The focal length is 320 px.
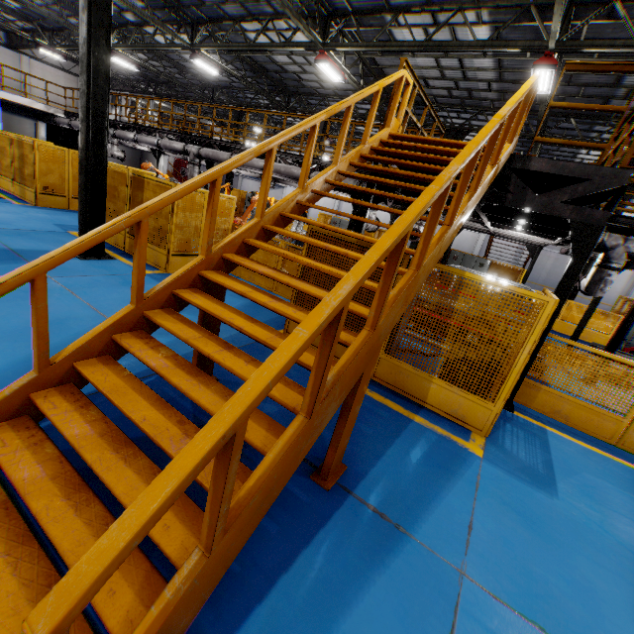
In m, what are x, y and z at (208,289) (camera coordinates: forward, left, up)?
(3.76, 1.29, 0.32)

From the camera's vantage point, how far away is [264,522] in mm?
2715

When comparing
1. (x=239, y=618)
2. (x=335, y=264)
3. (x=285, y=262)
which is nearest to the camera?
(x=239, y=618)

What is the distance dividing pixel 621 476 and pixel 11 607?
22.9 ft

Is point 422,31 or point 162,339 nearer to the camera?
point 162,339

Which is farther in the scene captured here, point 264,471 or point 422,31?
point 422,31

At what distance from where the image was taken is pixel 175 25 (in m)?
15.6

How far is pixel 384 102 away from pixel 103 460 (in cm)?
2163

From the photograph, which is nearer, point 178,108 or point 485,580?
point 485,580

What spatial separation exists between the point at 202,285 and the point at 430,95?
18031 mm

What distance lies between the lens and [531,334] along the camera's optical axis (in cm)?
432

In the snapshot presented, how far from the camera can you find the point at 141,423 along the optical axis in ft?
7.69

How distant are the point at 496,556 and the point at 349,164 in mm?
5411

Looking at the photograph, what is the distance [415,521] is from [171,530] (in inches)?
91.1

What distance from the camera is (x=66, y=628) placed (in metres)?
1.01

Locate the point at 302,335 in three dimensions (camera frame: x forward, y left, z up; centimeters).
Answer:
(165, 7, -10)

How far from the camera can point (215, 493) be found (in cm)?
156

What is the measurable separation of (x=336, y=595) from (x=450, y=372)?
12.4 ft

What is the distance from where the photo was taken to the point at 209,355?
8.96ft

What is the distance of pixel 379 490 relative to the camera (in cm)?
335

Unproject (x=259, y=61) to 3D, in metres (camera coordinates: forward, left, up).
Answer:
(17.81, 3.26, 14.33)

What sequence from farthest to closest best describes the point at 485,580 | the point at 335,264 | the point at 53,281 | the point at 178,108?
the point at 178,108
the point at 53,281
the point at 335,264
the point at 485,580

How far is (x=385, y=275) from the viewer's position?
2.50m
